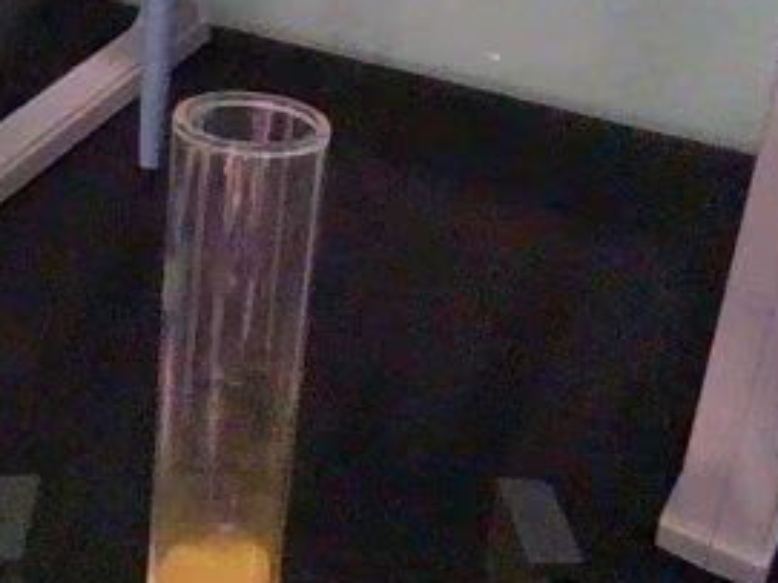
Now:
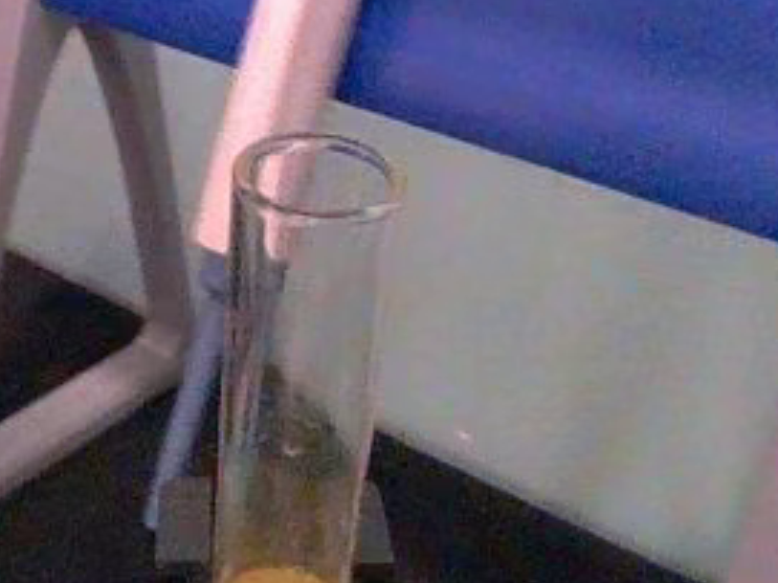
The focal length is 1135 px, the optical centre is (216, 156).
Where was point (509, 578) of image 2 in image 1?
[557, 185]
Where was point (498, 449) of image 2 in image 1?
[532, 62]
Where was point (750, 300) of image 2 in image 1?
out of view
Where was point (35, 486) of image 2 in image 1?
[43, 180]
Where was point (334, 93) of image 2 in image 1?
out of view
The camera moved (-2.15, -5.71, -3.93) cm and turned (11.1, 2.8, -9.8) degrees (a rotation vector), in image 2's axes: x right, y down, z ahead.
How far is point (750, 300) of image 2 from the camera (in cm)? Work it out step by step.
In image 1: out of view, so can't triangulate
Estimated depth ≈ 40.0 cm
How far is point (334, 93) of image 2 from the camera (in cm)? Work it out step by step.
In image 1: out of view, so can't triangulate
Estimated depth ≈ 32.4 cm
